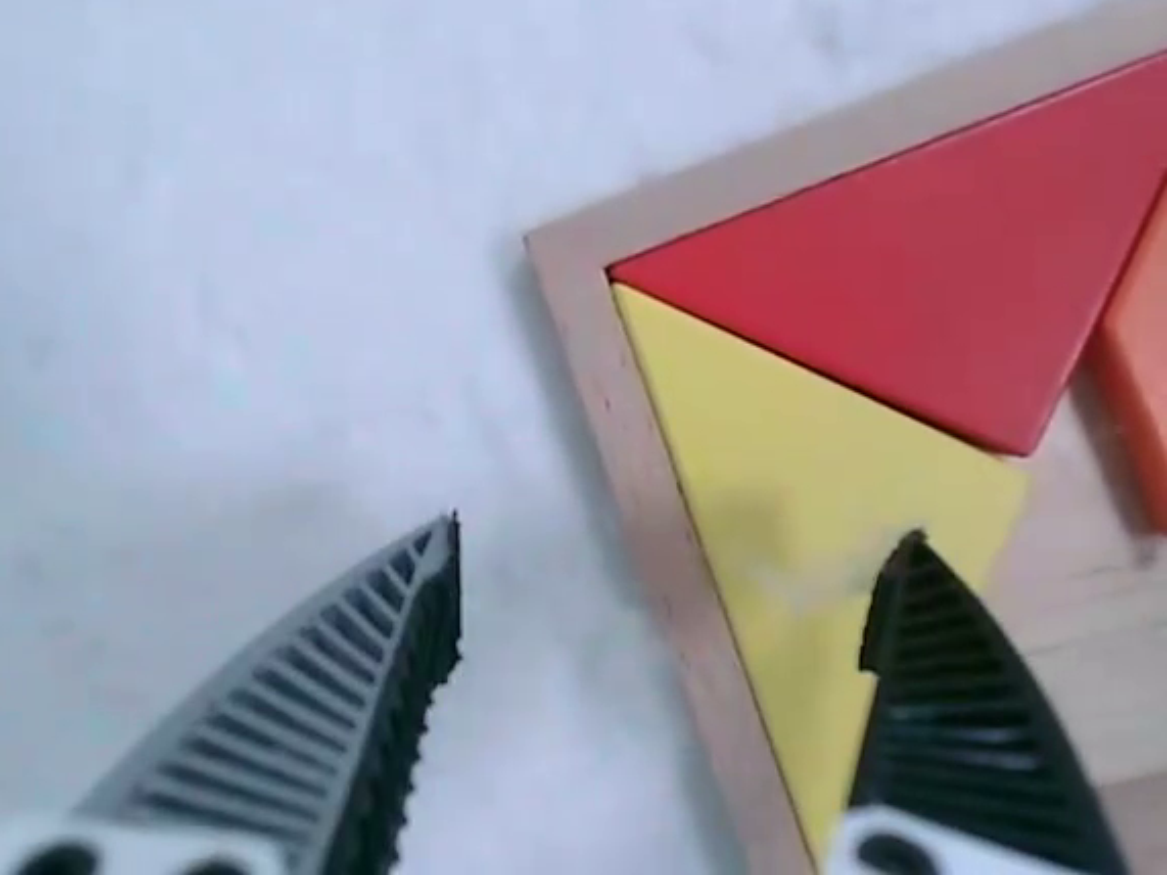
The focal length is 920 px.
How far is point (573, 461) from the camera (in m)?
0.15
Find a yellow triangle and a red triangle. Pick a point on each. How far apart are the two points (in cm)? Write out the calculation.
Yellow triangle: pixel (820, 487), depth ≈ 13.7 cm
Red triangle: pixel (902, 285), depth ≈ 13.5 cm
Offset in the image plane ≈ 3.2 cm
Depth offset = 13.7 - 13.5 = 0.2 cm
Straight-line distance = sqrt(offset in the image plane^2 + depth offset^2) = sqrt(3.2^2 + 0.2^2) = 3.2 cm
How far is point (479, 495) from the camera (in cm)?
15.2
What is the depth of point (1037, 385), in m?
0.13
